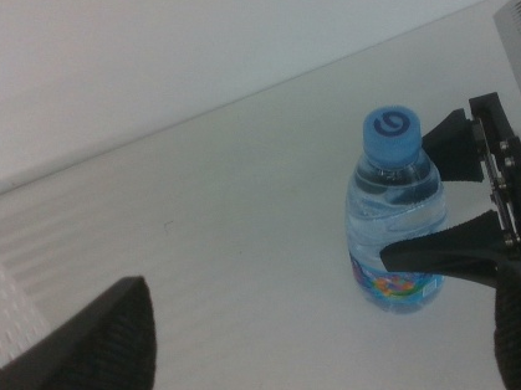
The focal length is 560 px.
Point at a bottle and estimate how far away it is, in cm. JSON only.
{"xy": [396, 211], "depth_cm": 32.2}
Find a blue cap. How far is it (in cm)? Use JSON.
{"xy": [391, 129], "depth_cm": 30.2}
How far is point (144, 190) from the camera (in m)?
0.538
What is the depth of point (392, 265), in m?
0.338
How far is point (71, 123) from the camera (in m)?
0.543
